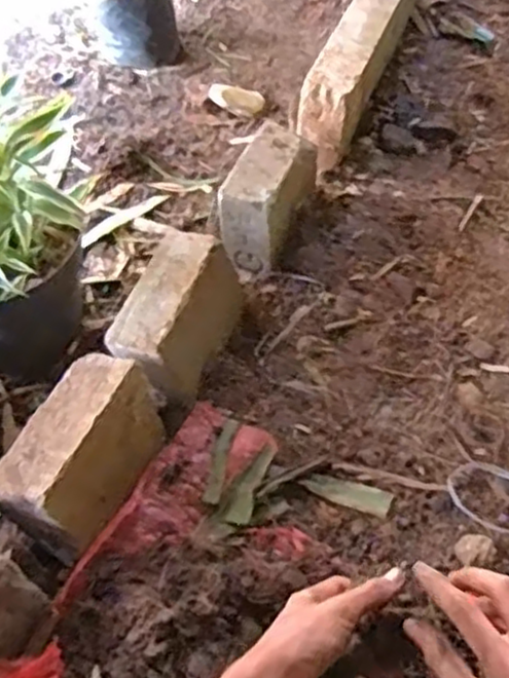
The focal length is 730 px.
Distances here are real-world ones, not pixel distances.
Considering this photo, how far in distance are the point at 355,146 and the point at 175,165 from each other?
0.967 feet

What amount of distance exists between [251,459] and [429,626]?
1.131 ft

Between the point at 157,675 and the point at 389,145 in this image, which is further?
the point at 389,145

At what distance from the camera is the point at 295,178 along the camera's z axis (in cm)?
98.1

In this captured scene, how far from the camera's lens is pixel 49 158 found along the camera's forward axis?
115.3 cm

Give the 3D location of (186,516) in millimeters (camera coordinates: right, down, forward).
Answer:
(-71, 187, 806)

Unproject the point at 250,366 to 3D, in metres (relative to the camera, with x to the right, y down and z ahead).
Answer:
(-0.005, 0.033, 0.924)

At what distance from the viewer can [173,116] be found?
1248 mm

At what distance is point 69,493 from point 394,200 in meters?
0.637

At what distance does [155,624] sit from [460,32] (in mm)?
1158

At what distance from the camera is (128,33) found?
1.265 m

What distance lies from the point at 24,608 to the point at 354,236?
0.631 m

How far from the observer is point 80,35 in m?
1.369

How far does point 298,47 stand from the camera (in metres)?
1.363

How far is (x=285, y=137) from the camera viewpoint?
0.990 metres

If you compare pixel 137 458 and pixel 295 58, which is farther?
pixel 295 58

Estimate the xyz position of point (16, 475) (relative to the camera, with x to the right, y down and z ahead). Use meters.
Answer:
(-0.225, 0.128, 0.724)

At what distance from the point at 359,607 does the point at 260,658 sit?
0.086 metres

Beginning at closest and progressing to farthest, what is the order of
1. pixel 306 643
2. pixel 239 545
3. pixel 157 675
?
pixel 306 643
pixel 157 675
pixel 239 545

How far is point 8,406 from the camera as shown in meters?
0.906

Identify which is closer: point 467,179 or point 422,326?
point 422,326

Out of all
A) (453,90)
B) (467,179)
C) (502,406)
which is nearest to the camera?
(502,406)

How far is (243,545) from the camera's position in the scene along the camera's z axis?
2.521ft
